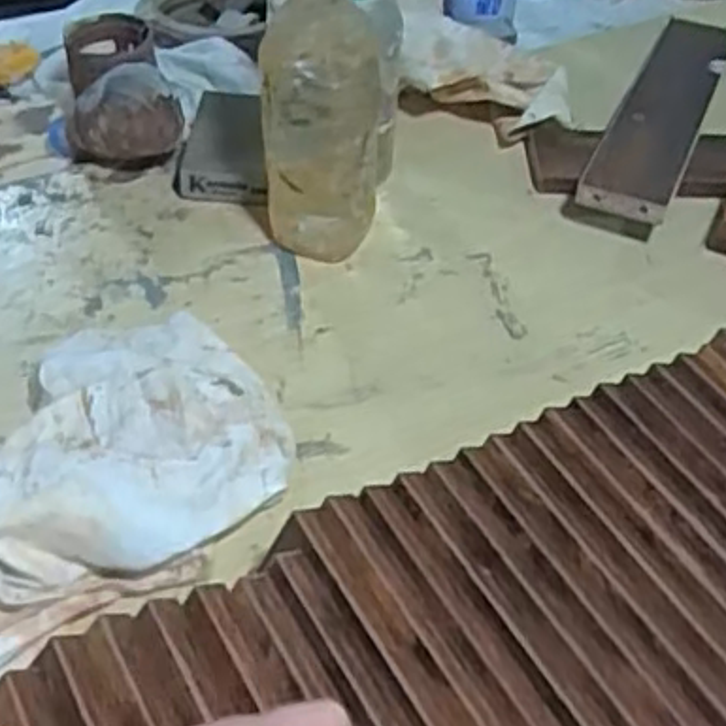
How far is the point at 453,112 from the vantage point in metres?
0.817

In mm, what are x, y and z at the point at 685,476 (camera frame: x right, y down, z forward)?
(156, 55, 512)

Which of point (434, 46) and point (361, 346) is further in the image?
point (434, 46)

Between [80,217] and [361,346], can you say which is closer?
[361,346]

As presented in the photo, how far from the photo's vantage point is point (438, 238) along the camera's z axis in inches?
27.96

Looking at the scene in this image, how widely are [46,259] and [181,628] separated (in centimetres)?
32.1

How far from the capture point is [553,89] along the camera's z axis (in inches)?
30.65

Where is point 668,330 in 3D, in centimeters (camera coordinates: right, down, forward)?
(19.1, -2.0, 65.6)

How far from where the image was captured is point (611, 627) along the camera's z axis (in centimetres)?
45.3

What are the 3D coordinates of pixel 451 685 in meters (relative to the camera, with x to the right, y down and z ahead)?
(0.036, 0.130, 0.436)

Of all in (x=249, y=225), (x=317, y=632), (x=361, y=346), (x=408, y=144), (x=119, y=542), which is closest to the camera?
(x=317, y=632)

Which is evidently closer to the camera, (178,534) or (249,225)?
(178,534)

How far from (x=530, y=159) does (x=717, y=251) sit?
0.150 metres

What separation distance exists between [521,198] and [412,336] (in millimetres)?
160

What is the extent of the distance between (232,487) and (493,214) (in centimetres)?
29.7

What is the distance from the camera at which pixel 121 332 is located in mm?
631

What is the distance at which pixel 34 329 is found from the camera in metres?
0.644

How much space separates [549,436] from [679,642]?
4.68 inches

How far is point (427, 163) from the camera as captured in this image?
2.572 feet

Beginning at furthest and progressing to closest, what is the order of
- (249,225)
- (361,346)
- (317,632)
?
1. (249,225)
2. (361,346)
3. (317,632)

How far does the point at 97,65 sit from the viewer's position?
0.757 meters

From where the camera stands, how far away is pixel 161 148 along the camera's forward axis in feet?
2.465

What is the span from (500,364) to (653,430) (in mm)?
129
